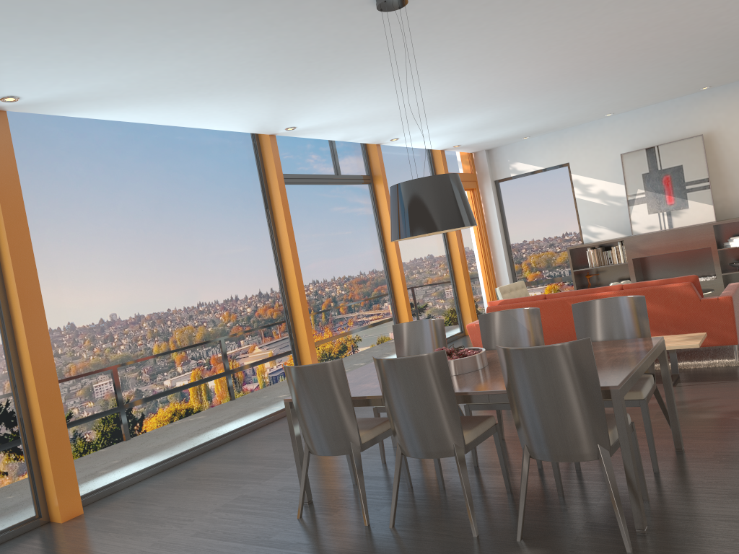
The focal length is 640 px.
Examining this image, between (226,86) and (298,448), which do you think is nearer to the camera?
(298,448)

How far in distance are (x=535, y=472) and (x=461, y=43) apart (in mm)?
3425

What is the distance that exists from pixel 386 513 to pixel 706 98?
28.7 ft

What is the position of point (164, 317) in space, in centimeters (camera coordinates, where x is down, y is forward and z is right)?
(44, 602, -193)

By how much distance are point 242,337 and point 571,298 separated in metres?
3.40

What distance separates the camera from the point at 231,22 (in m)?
4.05

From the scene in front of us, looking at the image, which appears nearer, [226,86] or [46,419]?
[46,419]

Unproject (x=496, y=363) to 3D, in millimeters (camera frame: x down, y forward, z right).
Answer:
(590, 4078, 807)

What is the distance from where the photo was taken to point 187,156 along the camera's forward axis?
653 cm

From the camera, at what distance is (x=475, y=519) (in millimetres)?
3336

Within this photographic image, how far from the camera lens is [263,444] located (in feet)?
19.7

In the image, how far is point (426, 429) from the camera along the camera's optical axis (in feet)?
11.3

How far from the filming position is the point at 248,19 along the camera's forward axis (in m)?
4.04

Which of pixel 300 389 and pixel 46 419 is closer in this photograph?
pixel 300 389

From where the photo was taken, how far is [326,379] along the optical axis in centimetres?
378

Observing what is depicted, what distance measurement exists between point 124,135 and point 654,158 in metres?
7.93

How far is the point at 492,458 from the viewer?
175 inches

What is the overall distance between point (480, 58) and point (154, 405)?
4.34 m

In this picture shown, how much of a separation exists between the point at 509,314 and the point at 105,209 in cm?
361

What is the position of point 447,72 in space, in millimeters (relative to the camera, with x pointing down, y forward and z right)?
(-1897, 6099, 739)

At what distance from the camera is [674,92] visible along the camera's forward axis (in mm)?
9424

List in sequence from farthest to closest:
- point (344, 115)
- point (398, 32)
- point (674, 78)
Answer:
point (674, 78) → point (344, 115) → point (398, 32)

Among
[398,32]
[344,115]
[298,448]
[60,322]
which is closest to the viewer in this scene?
[298,448]
